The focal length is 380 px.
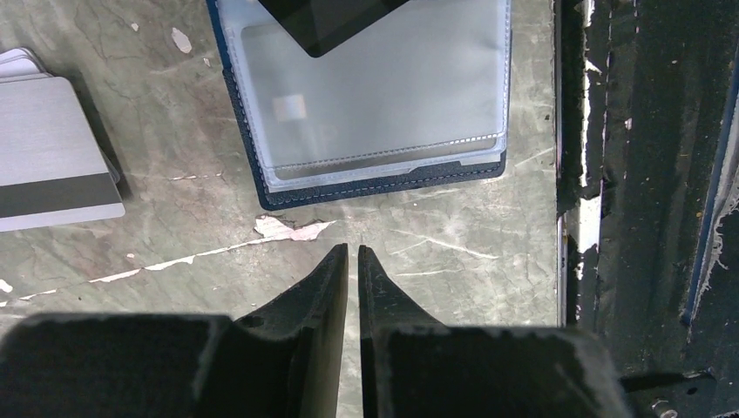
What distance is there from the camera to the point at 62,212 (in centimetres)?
14.8

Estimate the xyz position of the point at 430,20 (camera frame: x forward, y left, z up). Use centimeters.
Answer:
(12.6, -2.1, 6.4)

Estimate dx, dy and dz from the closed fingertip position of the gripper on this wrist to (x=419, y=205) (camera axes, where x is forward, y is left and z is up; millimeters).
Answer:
(18, -29, 20)

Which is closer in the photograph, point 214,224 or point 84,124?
point 84,124

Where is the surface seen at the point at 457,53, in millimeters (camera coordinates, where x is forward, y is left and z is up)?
(132, -32, 56)

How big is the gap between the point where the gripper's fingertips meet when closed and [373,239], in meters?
0.026

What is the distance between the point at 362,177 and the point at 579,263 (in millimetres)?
122

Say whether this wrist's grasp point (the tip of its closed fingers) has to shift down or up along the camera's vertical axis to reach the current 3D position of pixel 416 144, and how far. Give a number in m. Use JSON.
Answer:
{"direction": "up", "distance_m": 0.043}

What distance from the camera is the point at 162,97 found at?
0.459 feet

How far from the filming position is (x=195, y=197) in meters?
0.158

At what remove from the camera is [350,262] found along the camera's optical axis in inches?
7.03

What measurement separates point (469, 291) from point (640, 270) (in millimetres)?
89

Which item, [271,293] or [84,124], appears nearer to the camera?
[84,124]

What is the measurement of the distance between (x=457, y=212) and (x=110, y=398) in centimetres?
15.4

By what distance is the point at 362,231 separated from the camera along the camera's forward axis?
0.171 metres

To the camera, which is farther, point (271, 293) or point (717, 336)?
point (717, 336)

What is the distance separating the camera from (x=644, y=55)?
14.5 cm

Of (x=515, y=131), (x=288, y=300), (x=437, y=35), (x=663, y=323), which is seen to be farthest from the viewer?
(x=663, y=323)

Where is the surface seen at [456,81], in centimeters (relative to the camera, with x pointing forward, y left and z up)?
(13.5, -3.2, 4.7)

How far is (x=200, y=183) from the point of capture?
6.12 inches

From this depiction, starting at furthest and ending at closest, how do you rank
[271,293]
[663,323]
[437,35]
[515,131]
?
[663,323], [271,293], [515,131], [437,35]

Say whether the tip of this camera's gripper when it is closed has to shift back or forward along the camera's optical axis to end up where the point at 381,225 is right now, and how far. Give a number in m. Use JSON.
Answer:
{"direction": "forward", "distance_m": 0.021}

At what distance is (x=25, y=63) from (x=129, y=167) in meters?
0.046

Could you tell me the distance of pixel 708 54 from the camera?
14.6cm

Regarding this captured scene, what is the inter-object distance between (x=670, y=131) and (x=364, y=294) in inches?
6.15

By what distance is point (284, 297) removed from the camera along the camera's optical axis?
92mm

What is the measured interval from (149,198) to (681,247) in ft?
0.826
